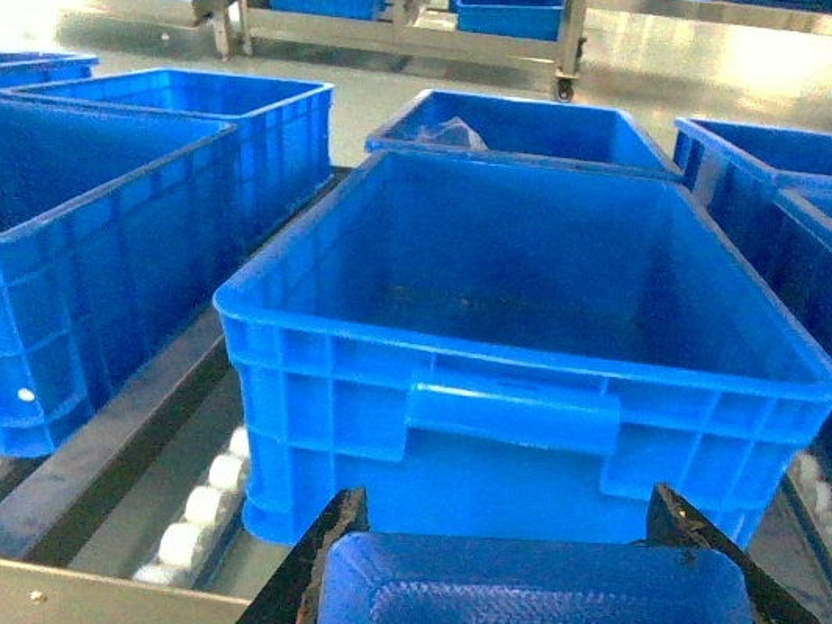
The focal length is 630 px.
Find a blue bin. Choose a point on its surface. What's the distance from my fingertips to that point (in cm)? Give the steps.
Where the fingertips would meet: pixel (504, 519), depth ~ 10.0 cm
Blue bin: pixel (449, 393), depth ~ 30.3 cm
Forward = object depth - fingertip depth = 30.3 - 10.0 = 20.3 cm
Right of the fingertips ~ -0.9 cm
Down from the fingertips ~ -1.5 cm
Straight-line distance = sqrt(forward**2 + right**2 + down**2) = sqrt(20.3**2 + (-0.9)**2 + (-1.5)**2) = 20.4 cm
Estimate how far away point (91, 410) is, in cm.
46.6
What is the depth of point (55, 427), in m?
0.439
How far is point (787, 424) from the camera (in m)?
0.307
